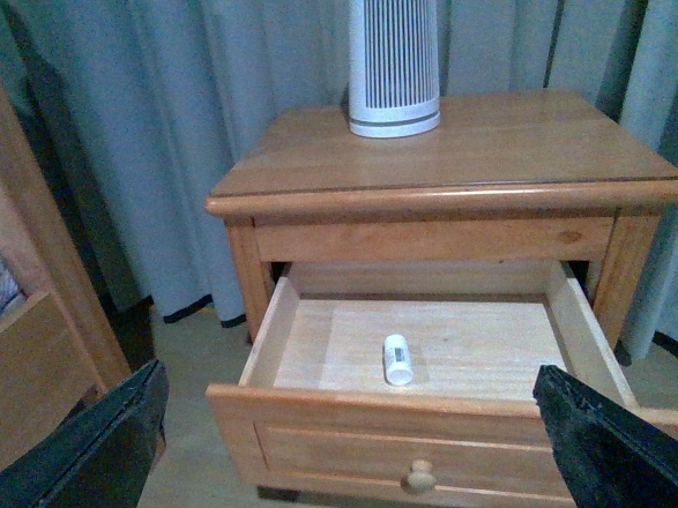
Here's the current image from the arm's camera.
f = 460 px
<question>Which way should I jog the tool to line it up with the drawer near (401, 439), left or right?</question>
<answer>Right.</answer>
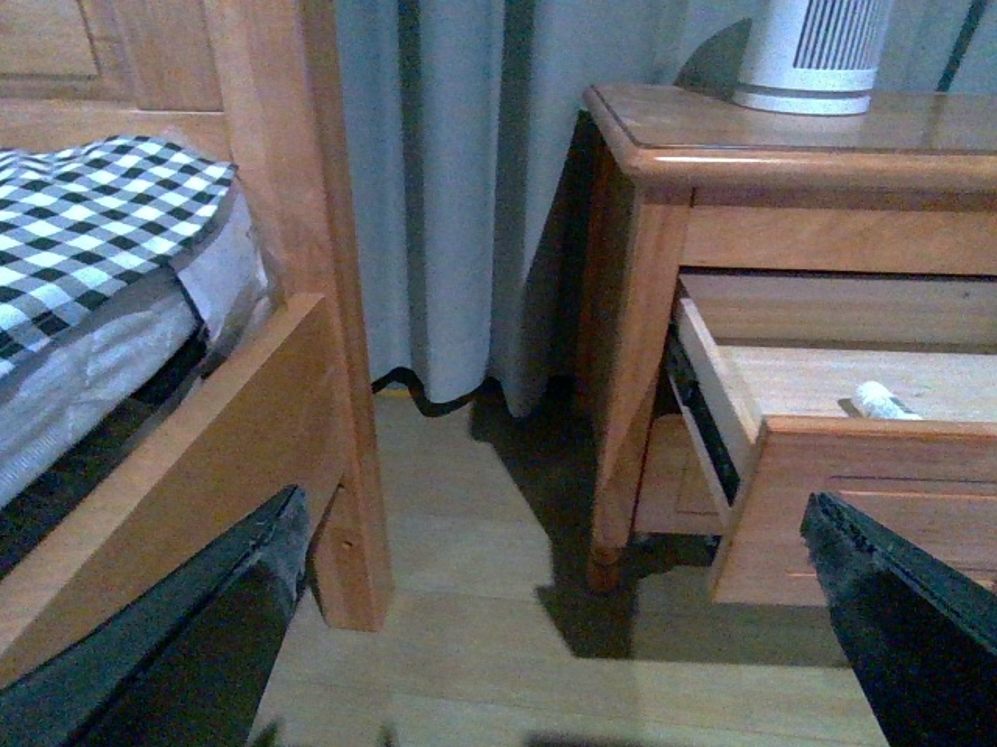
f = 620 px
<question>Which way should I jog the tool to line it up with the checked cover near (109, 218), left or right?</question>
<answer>Left.</answer>
